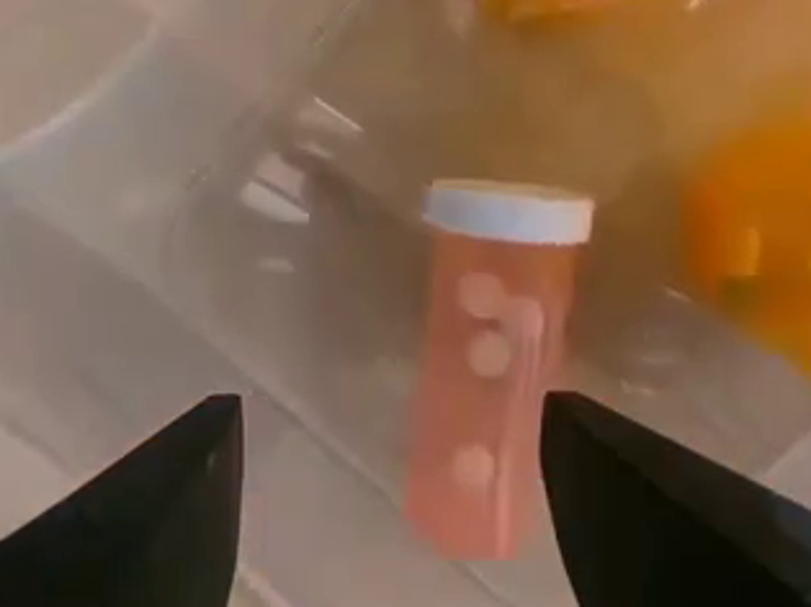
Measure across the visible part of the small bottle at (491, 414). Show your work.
Actual size: about 6.5 cm
Edges: (480, 558), (511, 186)
Apparent size = sqrt((511 - 480)^2 + (558 - 186)^2) = 373 px
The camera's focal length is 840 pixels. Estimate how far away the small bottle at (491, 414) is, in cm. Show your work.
Distance from the camera = focal length * actual size / apparent size = 840 * 6.5 / 373 = 14.6 cm
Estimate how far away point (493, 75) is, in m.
0.156
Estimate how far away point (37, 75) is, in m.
0.167
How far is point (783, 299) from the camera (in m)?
0.151
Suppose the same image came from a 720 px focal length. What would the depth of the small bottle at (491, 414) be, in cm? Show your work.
Distance from the camera = focal length * actual size / apparent size = 720 * 6.5 / 373 = 12.5 cm
